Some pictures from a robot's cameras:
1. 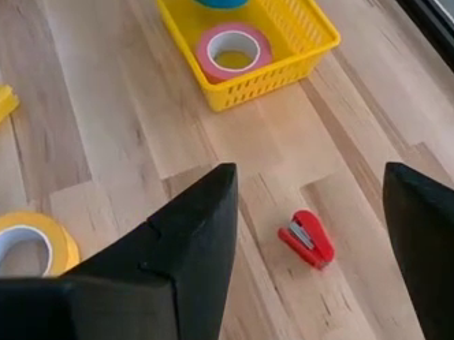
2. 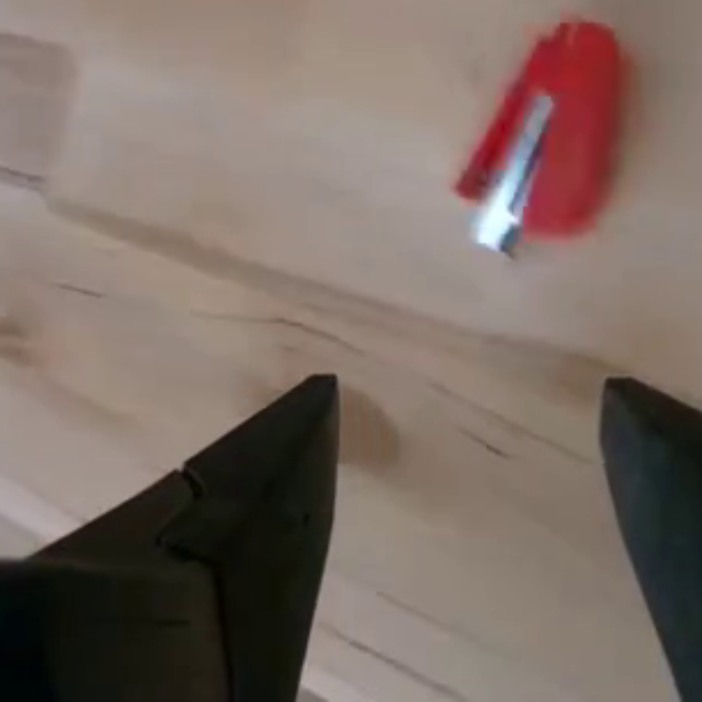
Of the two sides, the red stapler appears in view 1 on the right.
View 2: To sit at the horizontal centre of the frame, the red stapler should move left.
